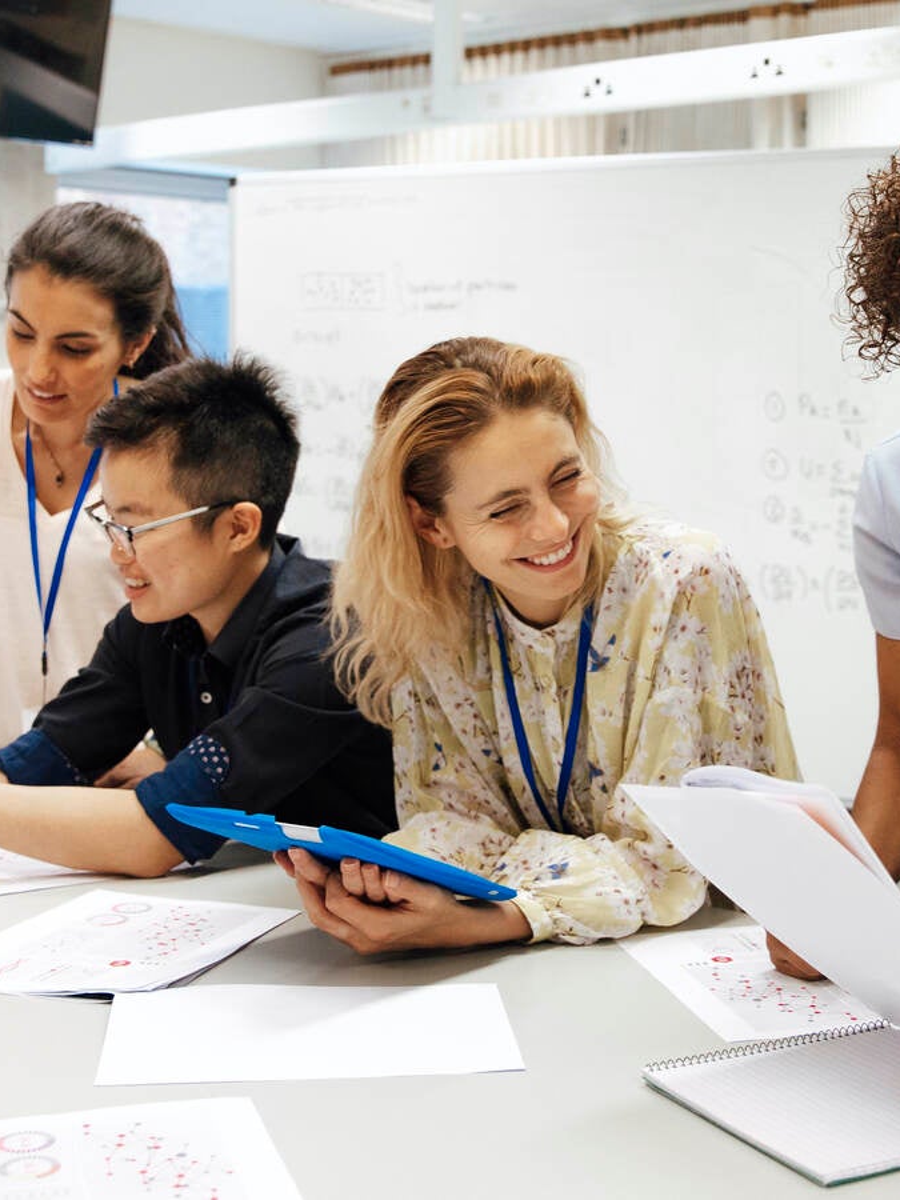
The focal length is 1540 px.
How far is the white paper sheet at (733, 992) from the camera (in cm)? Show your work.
Edges: (621, 945), (877, 1019)
Actual size: about 24.0 cm
Size in the image = sqrt((877 - 621)^2 + (1019 - 945)^2) = 266 px
Distance = focal length * actual size / size in the image = 1540 * 24.0 / 266 = 138.9 cm
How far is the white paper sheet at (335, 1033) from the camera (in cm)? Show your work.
Edges: (106, 1035), (514, 1033)
Actual size: about 34.0 cm
Size in the image = sqrt((514 - 106)^2 + (1035 - 1033)^2) = 408 px
Distance = focal length * actual size / size in the image = 1540 * 34.0 / 408 = 128.3 cm
